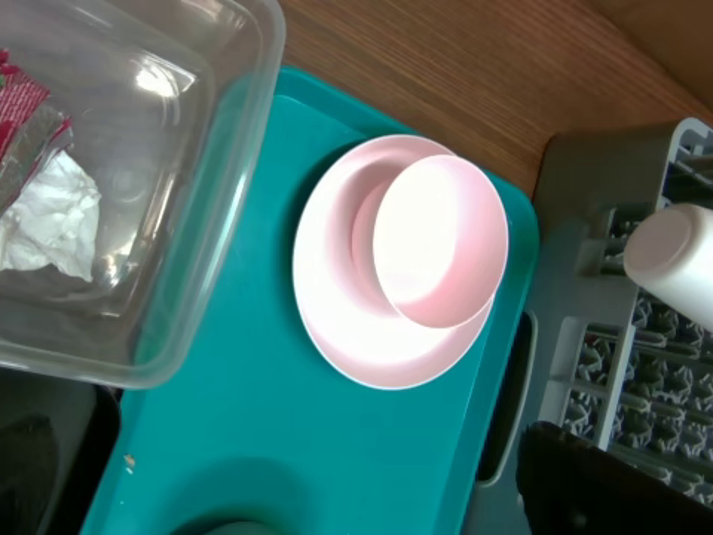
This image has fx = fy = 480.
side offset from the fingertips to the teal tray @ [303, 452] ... right 1cm
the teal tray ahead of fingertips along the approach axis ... 19cm
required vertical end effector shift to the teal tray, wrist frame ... down 21cm
